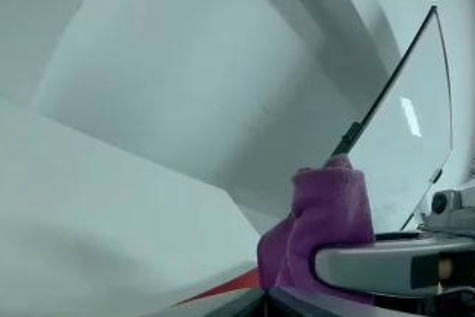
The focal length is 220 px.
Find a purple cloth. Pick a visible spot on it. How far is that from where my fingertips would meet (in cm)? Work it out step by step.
Where the fingertips would meet: at (277, 280), depth ≈ 11.0 cm
Purple cloth: at (329, 197), depth ≈ 13.4 cm
Ahead = object depth - fingertip depth = 13.4 - 11.0 = 2.4 cm
Right of the fingertips ≈ 3.4 cm
Down from the fingertips ≈ -4.2 cm
Distance = sqrt(ahead^2 + right^2 + down^2) = sqrt(2.4^2 + 3.4^2 + (-4.2)^2) = 5.9 cm
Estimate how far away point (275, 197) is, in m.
1.027
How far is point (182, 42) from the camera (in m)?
0.535
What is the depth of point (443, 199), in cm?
15.1
